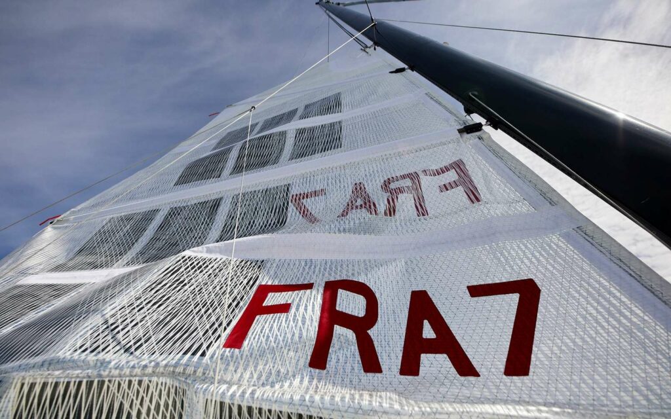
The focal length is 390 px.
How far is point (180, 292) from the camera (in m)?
1.64
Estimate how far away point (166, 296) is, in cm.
163.0
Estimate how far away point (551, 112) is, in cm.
103.8
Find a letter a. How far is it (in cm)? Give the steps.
Location: (430, 344)
Endpoints: (410, 294), (462, 376)
Span in the image = √((462 − 410)² + (376 − 294)²) = 97 px
Actual span ≈ 29.8 cm
Depth = focal length × actual span / span in the image = 390 × 29.8 / 97 = 119.8 cm
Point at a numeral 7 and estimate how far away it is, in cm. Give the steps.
Location: (521, 320)
Endpoints: (509, 281), (526, 374)
Span in the image = √((526 − 509)² + (374 − 281)²) = 95 px
Actual span ≈ 28.2 cm
Depth = focal length × actual span / span in the image = 390 × 28.2 / 95 = 115.8 cm
